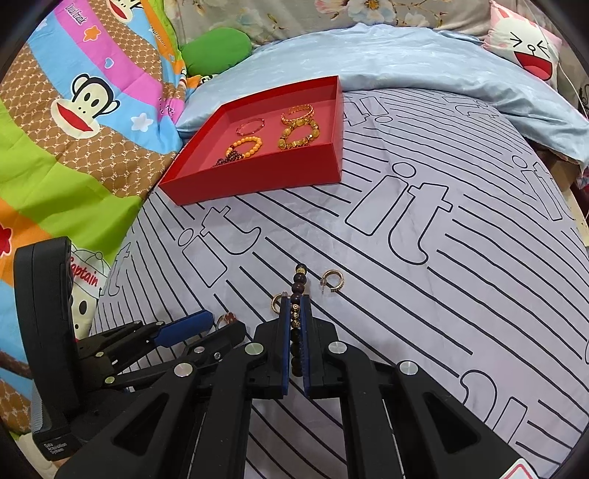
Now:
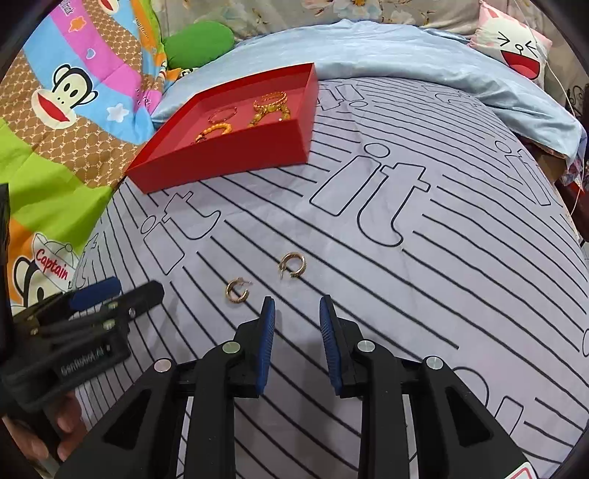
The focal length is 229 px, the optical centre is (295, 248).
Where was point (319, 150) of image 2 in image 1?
[351, 169]
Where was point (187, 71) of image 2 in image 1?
[206, 78]
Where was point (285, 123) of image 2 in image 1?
[320, 146]
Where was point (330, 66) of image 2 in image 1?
[353, 78]
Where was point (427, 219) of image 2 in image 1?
[450, 238]
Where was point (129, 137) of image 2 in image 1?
[155, 146]
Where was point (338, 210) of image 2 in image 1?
[371, 230]
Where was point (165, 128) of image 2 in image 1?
[194, 141]
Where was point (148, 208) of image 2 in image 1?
[183, 220]
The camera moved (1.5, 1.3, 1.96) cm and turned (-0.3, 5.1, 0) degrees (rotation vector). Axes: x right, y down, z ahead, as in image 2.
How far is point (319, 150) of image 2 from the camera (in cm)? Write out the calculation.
Match in image 1: (351, 169)
Lens distortion: too large to triangulate
Depth ≈ 21.9 cm
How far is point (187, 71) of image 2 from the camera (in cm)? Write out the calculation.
Match in image 1: (206, 78)
Lens distortion: too large to triangulate
Depth ≈ 66.8 cm
